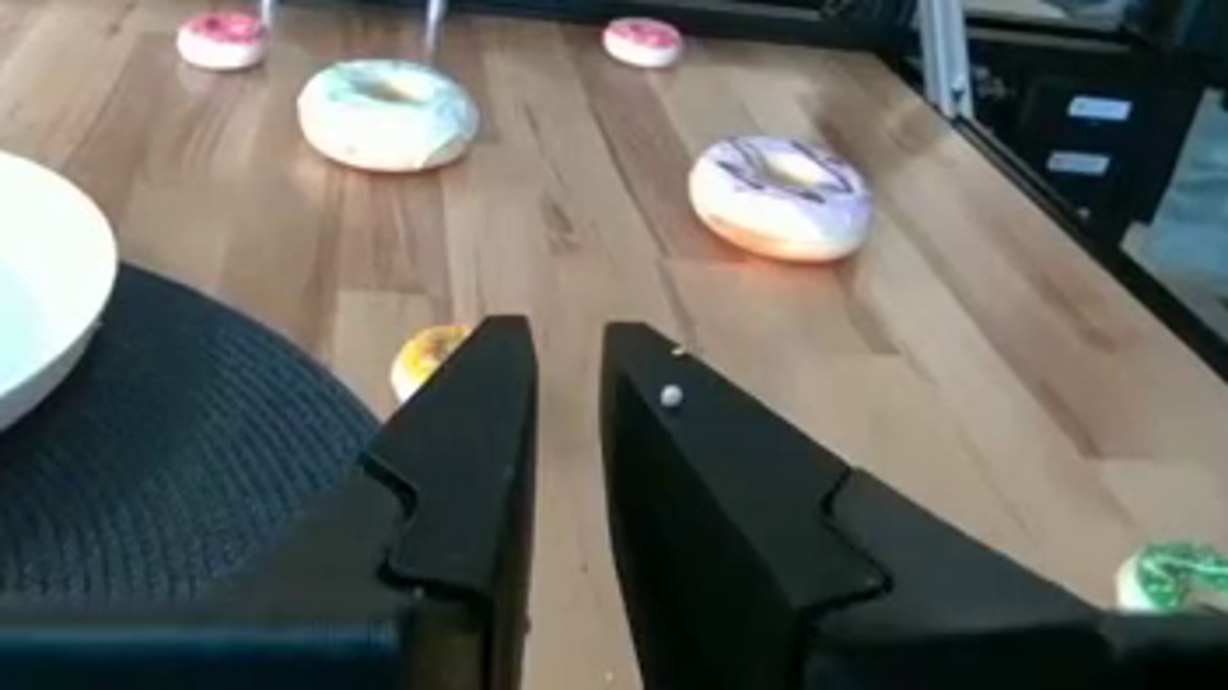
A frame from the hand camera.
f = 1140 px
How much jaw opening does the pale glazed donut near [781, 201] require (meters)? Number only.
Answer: 0.077
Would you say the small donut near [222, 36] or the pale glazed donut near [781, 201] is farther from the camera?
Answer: small donut
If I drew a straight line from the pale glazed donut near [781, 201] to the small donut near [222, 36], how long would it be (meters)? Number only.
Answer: 0.311
